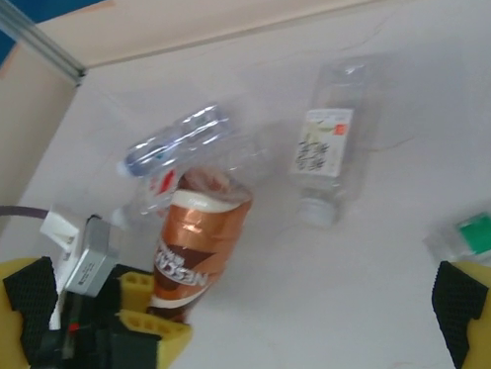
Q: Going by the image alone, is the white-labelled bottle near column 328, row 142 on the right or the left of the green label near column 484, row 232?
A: left
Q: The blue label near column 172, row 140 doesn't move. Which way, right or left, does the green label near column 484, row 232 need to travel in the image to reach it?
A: left
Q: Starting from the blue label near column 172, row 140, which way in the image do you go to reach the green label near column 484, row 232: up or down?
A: down
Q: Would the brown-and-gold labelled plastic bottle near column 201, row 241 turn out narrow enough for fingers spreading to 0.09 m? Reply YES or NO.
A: YES
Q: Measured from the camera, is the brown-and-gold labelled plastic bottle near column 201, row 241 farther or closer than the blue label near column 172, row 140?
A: closer
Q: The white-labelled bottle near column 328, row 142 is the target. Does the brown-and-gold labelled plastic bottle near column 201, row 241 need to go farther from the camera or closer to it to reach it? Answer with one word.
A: farther
